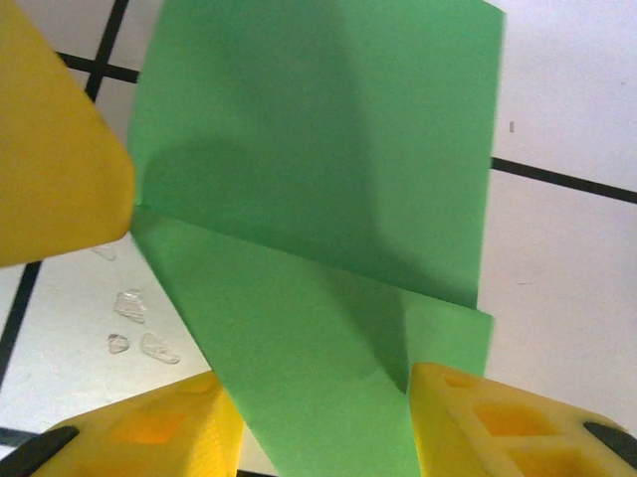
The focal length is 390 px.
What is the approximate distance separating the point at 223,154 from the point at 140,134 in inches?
0.91

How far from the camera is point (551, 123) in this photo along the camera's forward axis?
0.409 feet

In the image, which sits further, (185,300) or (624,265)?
(624,265)

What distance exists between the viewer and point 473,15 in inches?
5.00

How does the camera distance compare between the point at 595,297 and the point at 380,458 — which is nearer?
the point at 380,458

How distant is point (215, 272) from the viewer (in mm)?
92

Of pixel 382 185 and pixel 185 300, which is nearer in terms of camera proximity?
pixel 185 300

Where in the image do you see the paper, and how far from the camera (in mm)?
(318, 199), 111 mm

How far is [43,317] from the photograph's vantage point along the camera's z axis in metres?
0.101

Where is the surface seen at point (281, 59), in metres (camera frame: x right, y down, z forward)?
(-0.011, -0.055, 0.116)

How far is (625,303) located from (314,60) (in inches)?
4.71

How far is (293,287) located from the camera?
9.5 cm

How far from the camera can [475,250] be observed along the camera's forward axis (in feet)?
0.377

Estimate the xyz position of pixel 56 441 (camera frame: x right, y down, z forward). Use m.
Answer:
(-0.042, 0.032, 0.062)

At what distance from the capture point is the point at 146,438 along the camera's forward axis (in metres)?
0.074

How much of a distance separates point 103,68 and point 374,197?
0.087 metres

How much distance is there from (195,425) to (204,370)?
0.038 meters

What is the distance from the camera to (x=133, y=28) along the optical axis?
0.115 metres
